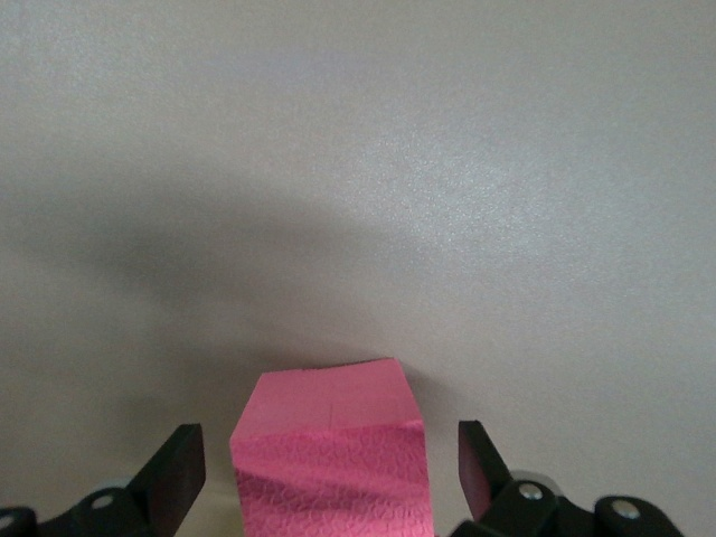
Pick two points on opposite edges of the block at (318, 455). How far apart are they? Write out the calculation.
Actual size ≈ 5.9 cm
Opposite edges: (233, 464), (425, 446)
Size in the image = √((425 − 233)² + (464 − 446)²) = 193 px
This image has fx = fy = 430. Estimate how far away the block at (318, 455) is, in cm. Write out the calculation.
Distance from the camera = focal length × actual size ÷ size in the image = 430 × 5.9 ÷ 193 = 13.1 cm
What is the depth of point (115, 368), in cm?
18.5
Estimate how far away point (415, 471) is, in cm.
13.3
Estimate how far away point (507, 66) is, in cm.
17.6
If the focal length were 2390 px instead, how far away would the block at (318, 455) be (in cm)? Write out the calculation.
Distance from the camera = focal length × actual size ÷ size in the image = 2390 × 5.9 ÷ 193 = 73.1 cm
